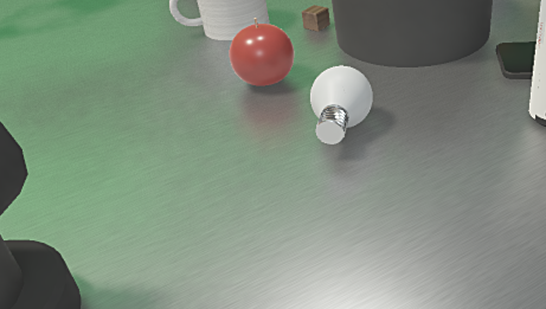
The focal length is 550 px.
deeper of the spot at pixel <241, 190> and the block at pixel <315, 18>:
block at pixel <315, 18>
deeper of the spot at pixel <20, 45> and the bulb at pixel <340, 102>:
spot at pixel <20, 45>
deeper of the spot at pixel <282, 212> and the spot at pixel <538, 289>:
spot at pixel <282, 212>
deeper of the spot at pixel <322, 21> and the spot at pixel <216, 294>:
spot at pixel <322, 21>
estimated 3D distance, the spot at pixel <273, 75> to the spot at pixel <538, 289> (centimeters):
34.8
